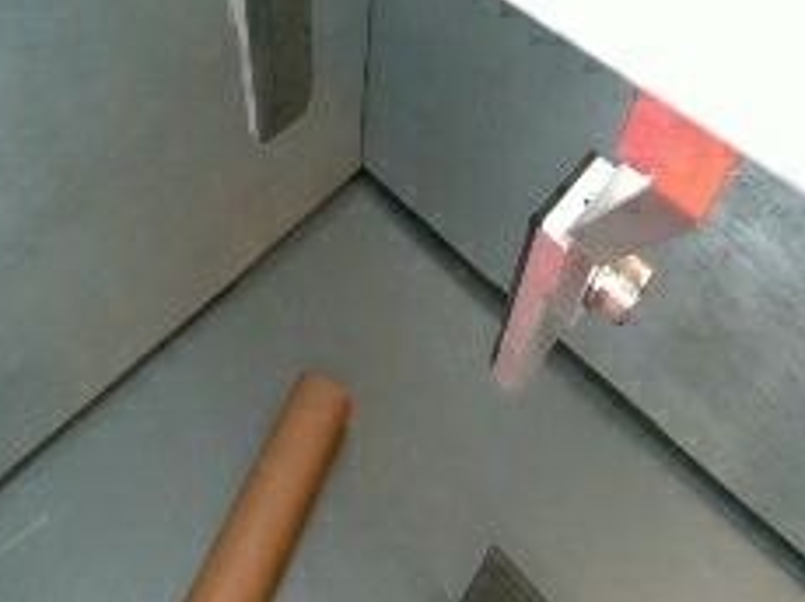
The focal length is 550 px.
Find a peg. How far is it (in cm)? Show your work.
Location: (246, 558)
Edges: (214, 547), (279, 580)
Size in the image = √((279 - 214)² + (580 - 547)²) = 73 px
Actual size ≈ 3.4 cm
Distance from the camera = focal length × actual size / size in the image = 550 × 3.4 / 73 = 25.6 cm
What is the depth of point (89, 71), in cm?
31.2
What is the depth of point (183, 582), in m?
0.279
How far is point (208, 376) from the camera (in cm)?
33.6
